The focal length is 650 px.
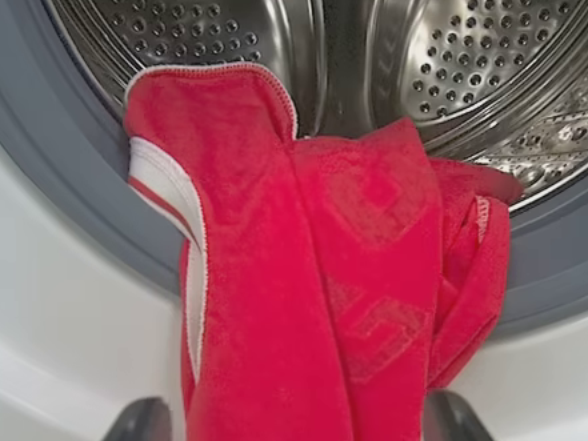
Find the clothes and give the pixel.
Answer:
(304, 368)

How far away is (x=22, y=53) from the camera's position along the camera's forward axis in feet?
0.802

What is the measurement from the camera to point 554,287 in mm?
280

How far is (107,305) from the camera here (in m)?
0.288

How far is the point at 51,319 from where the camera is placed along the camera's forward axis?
0.941 feet

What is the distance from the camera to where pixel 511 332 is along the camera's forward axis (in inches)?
11.33

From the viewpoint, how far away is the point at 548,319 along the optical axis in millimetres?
283

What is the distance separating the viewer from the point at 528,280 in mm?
283
